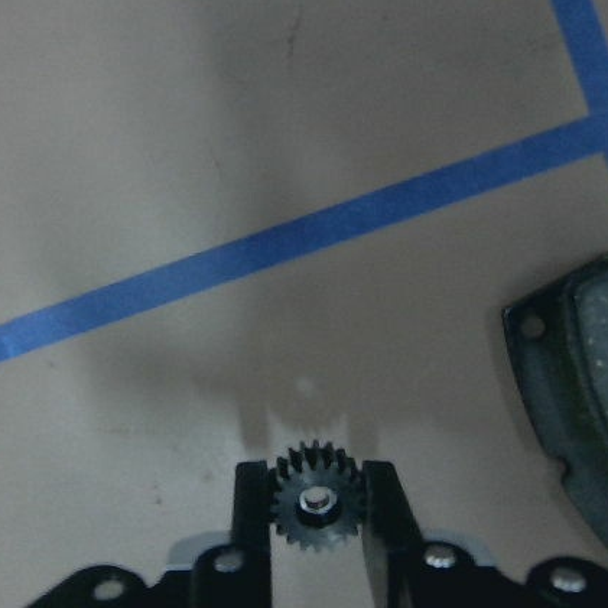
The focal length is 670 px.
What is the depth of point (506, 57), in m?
0.174
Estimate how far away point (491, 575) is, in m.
0.111
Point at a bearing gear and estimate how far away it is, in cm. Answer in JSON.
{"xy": [318, 500], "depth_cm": 15.4}
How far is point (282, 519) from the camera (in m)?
0.151
